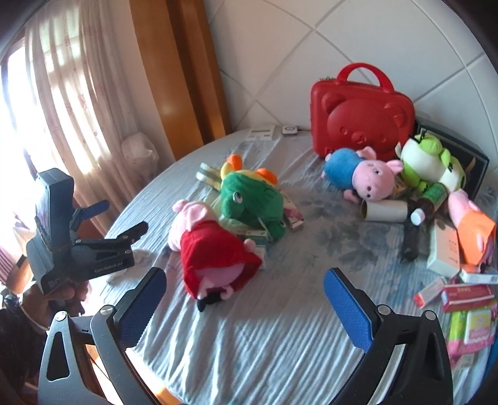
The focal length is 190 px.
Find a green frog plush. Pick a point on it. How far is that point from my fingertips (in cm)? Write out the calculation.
Where the fingertips would meet: at (246, 265), depth ≈ 12.9 cm
Green frog plush: at (251, 198), depth ≈ 30.2 cm
Forward = object depth - fingertip depth = 30.2 - 12.9 = 17.3 cm
Right of the fingertips ≈ 1.0 cm
Down from the fingertips ≈ -5.8 cm
Distance = √(forward² + right² + down²) = √(17.3² + 1.0² + (-5.8)²) = 18.3 cm
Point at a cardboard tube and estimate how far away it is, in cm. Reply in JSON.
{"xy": [384, 210], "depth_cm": 30.6}
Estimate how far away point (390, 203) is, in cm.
30.6
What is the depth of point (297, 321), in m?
0.238
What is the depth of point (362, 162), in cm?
34.0
